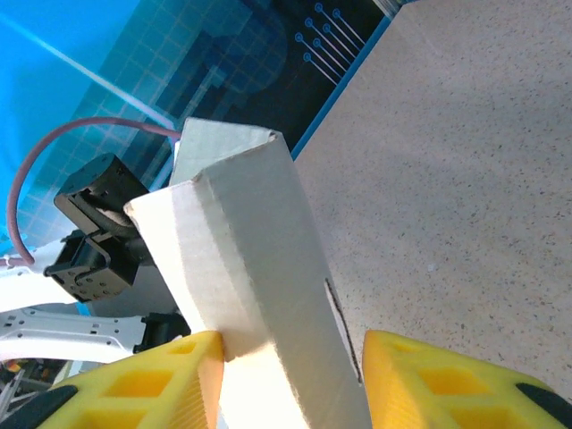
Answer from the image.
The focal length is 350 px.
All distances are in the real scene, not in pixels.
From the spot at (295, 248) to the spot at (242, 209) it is 2 cm.
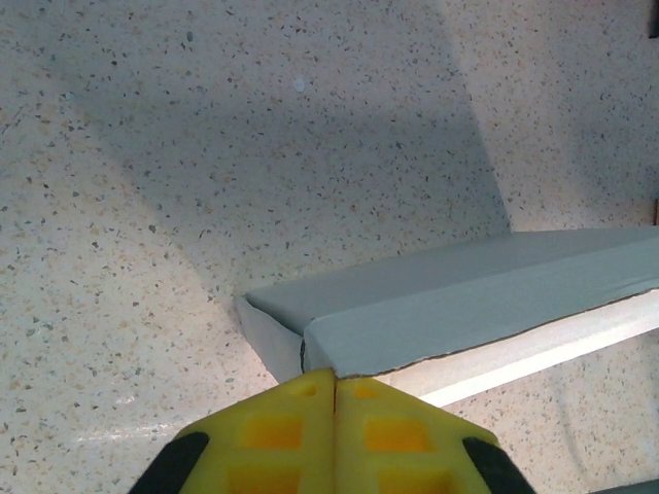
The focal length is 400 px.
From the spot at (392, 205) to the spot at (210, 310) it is 13 cm.
